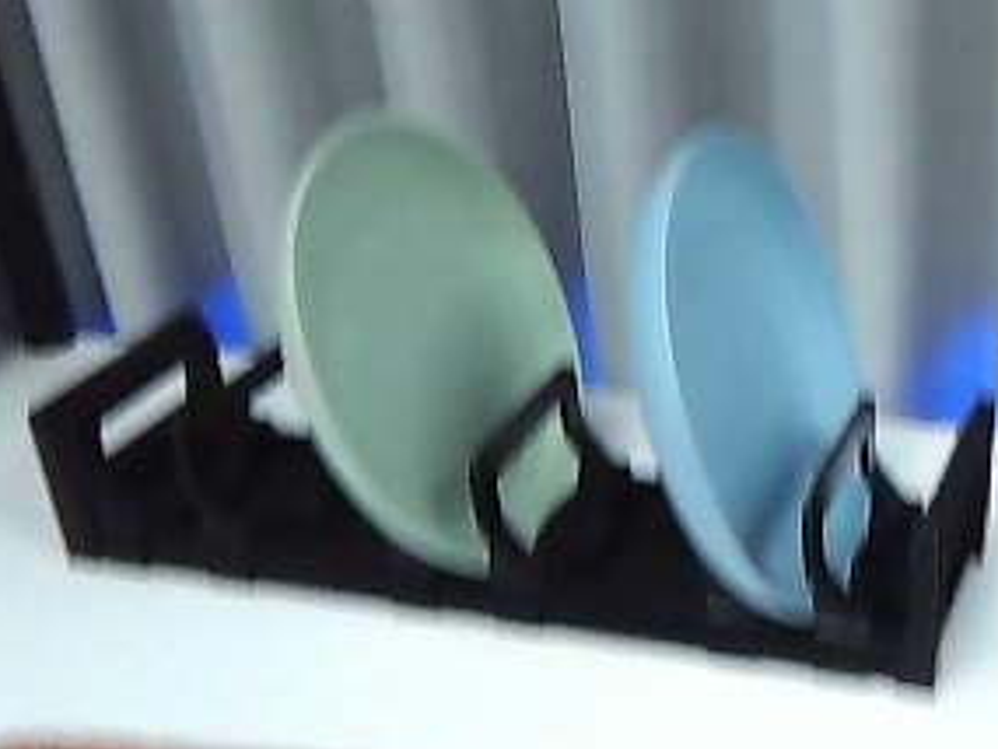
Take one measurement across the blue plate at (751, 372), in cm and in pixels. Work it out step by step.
Physical size ≈ 19.1 cm
Edge pixels: (683, 141), (814, 613)
Size in pixels = √((814 - 683)² + (613 - 141)²) = 490 px
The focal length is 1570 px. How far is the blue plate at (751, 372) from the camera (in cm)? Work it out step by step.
Distance from the camera = focal length × physical size / size in pixels = 1570 × 19.1 / 490 = 61.2 cm
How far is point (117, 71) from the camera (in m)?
0.856
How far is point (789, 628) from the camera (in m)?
0.640
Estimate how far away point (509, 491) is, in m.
0.708
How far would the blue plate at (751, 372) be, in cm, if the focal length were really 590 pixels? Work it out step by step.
Distance from the camera = focal length × physical size / size in pixels = 590 × 19.1 / 490 = 23.0 cm
